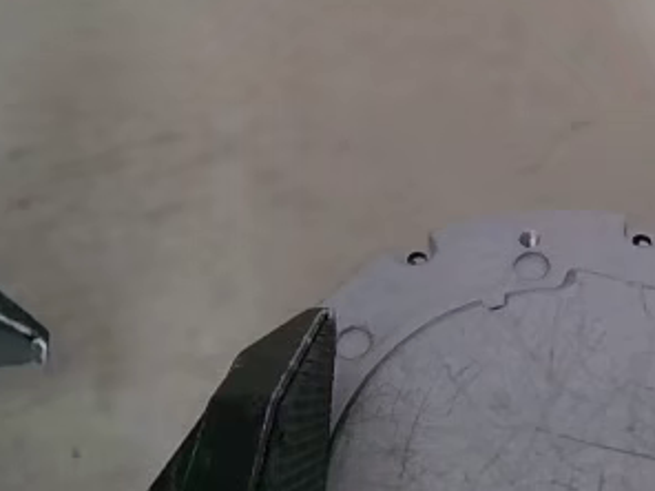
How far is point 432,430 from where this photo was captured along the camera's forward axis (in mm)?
96

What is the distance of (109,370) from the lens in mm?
149

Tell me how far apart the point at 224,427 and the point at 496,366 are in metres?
0.034

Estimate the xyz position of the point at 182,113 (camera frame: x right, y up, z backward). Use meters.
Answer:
(-0.028, 0.027, -0.178)

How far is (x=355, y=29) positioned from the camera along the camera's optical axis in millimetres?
183

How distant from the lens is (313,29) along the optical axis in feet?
0.608

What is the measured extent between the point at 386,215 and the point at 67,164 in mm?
66

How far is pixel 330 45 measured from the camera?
18.1 cm

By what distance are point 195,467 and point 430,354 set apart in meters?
0.035

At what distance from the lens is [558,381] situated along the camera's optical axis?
96mm

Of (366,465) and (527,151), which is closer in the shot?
(366,465)

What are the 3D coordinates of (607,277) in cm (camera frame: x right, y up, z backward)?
(3.4, -0.4, -10.3)

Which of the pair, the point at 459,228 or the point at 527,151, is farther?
the point at 527,151

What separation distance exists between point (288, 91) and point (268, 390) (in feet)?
0.332

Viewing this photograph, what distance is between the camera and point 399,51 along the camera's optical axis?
17.5 cm

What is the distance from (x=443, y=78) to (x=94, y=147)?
70 millimetres

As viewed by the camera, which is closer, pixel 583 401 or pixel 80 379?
pixel 583 401

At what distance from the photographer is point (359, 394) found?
10.1 centimetres

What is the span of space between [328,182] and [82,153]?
51 mm

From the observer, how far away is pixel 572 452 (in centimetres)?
9.0

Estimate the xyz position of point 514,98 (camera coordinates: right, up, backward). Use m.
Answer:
(0.036, 0.028, -0.162)
